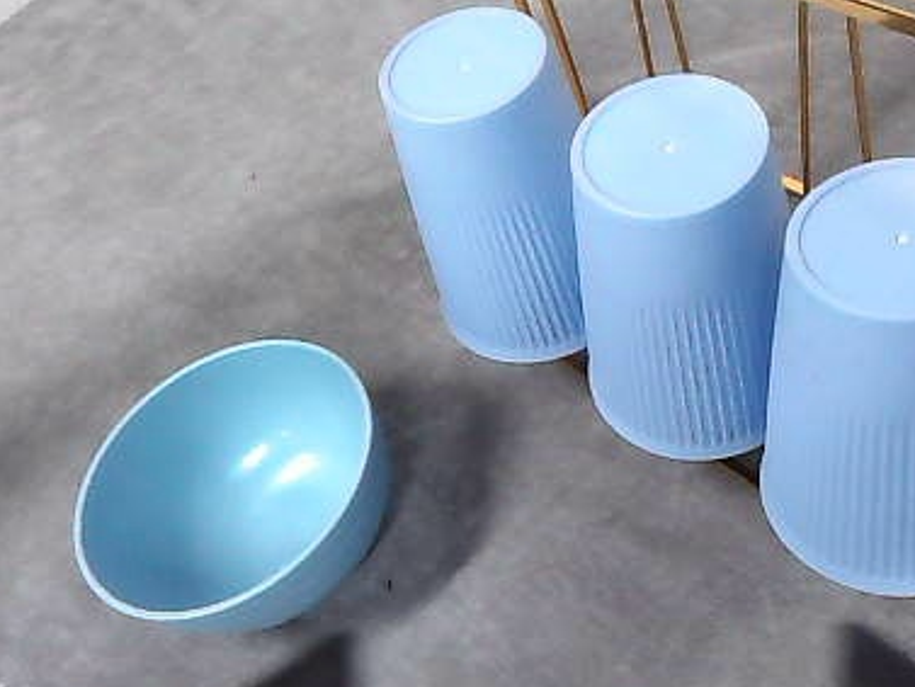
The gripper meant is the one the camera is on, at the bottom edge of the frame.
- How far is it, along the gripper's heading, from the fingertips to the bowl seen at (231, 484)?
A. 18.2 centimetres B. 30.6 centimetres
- B.
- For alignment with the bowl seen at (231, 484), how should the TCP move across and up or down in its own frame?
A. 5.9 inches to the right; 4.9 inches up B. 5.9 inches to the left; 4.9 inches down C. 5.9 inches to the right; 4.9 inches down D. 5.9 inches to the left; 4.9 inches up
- B.
